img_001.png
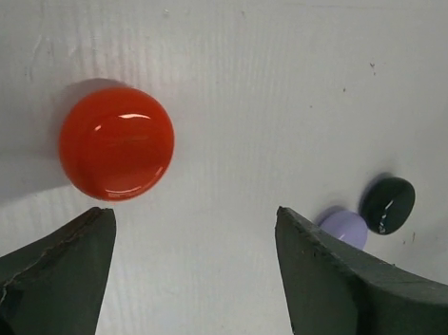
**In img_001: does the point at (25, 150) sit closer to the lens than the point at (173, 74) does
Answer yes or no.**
Yes

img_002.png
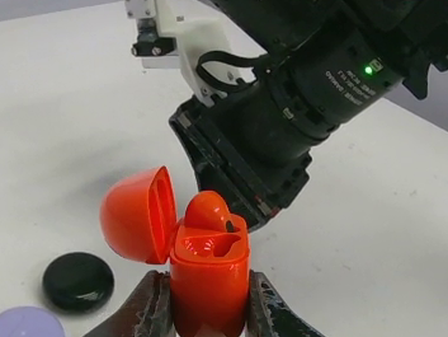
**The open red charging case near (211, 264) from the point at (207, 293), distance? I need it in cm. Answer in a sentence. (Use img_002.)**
The vector from the open red charging case near (211, 264) to the point at (207, 293) has a length of 0.8 centimeters.

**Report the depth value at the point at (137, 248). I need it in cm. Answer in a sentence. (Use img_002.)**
The picture puts the point at (137, 248) at a depth of 12.1 centimeters.

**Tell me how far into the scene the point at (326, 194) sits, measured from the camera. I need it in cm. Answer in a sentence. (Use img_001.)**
The z-distance from the camera to the point at (326, 194) is 27.5 centimeters.

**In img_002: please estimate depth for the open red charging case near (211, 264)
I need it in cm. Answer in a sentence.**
The picture puts the open red charging case near (211, 264) at a depth of 11.7 centimeters.

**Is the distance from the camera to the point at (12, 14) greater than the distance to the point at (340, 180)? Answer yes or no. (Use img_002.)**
Yes

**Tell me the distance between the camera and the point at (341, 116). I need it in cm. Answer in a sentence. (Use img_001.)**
Along the camera's viewing axis, the point at (341, 116) is 25.2 centimeters out.

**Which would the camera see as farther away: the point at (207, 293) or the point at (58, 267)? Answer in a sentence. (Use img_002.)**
Between the point at (207, 293) and the point at (58, 267), the more distant from the lens is the point at (58, 267).

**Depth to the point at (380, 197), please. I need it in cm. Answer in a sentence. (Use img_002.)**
The estimated depth of the point at (380, 197) from the camera is 53.9 centimeters.

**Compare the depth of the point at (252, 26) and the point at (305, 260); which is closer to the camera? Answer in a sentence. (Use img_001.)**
Of the point at (252, 26) and the point at (305, 260), the camera is closer to the point at (305, 260).

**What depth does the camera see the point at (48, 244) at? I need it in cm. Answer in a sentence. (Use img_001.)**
The depth of the point at (48, 244) is 9.6 centimeters.

